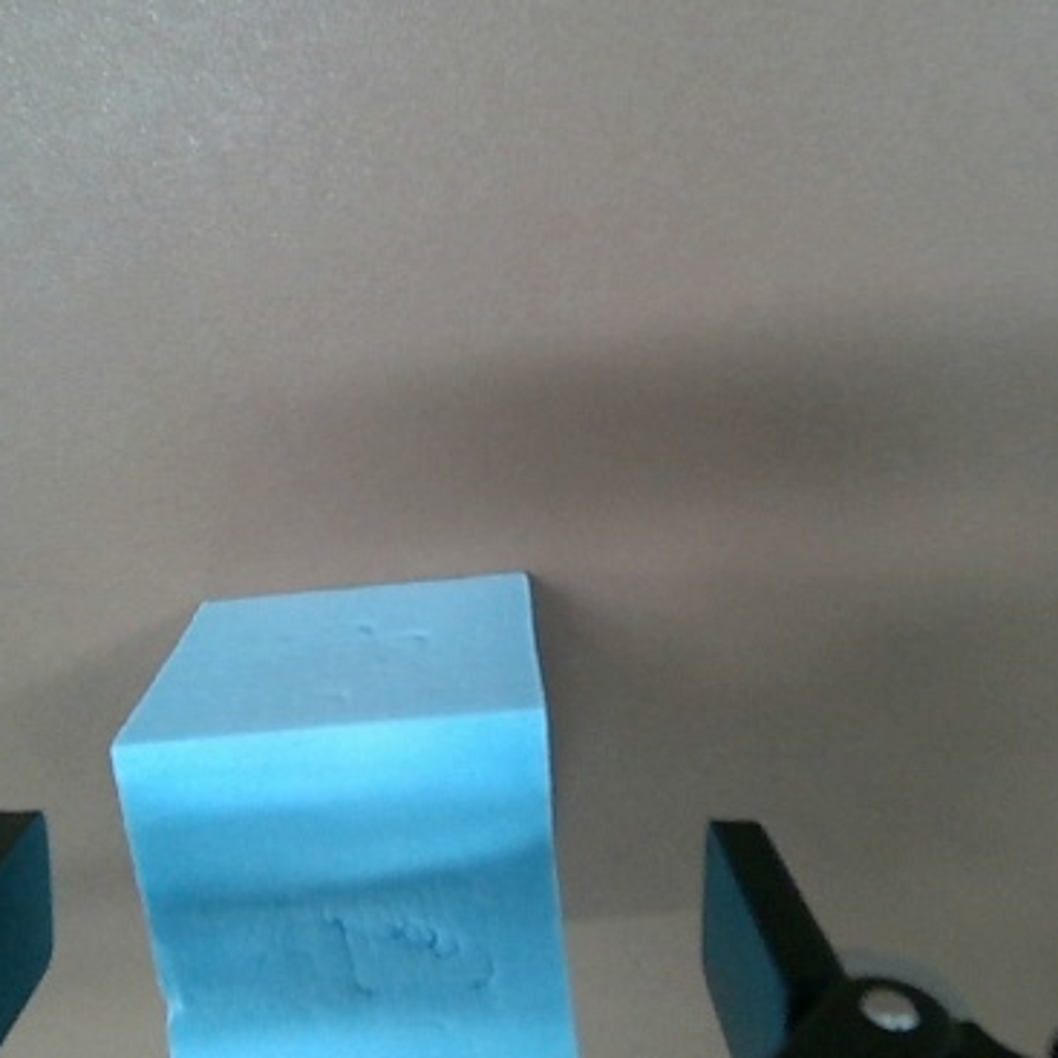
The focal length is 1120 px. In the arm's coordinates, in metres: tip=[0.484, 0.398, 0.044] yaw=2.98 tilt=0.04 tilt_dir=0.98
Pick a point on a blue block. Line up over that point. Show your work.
Blue block: at (356, 874)
Spot straight below the gripper: (386, 843)
Error right in the picture ≈ -0.003 m
Error up in the picture ≈ 0.001 m
Picture right, in the arm's axes = (cos(yaw), sin(yaw)) = (cos(2.98), sin(2.98)) = (-0.987, 0.161)
Picture up, in the arm's axes = (-sin(yaw), cos(yaw)) = (-0.161, -0.987)
Move = error right * picture right + error up * picture up = -0.003 * (-0.987, 0.161) + 0.001 * (-0.161, -0.987) = (0.003, -0.001) m
Goal = tip + move = (0.484, 0.398) + (0.003, -0.001) = (0.487, 0.397) m
Distance to move = sqrt(0.003^2 + (-0.001)^2) = 0.003 m
Lined up to begin with (within 0.02 m)? 0.003 < 0.02, so yes
